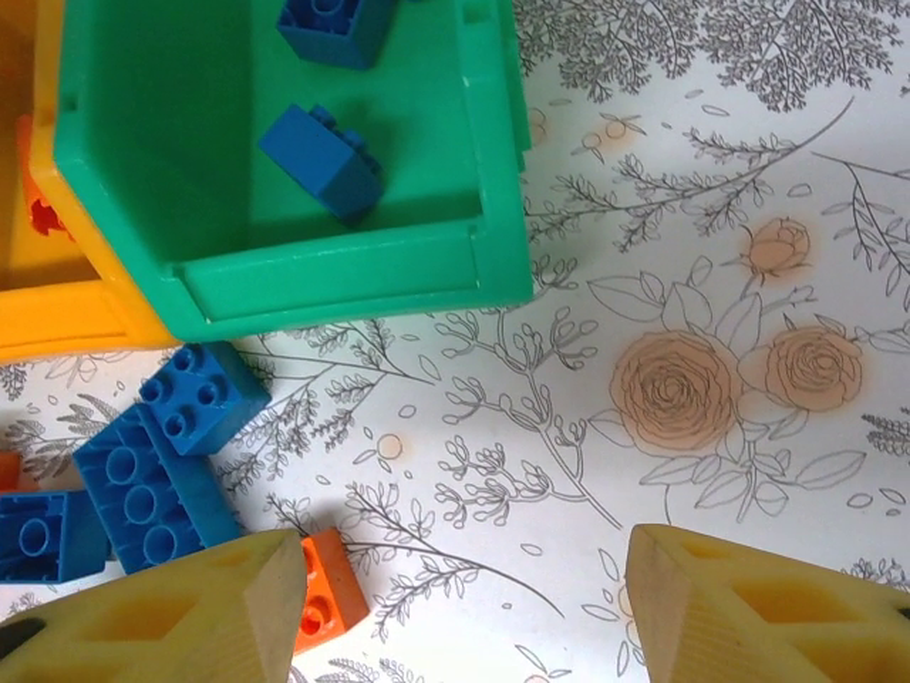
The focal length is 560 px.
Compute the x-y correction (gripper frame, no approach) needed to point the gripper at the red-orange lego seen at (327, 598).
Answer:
It's 4.2 cm left and 7.4 cm down in the gripper's frame.
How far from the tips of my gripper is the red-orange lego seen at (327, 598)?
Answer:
I'd put it at 10.0 cm.
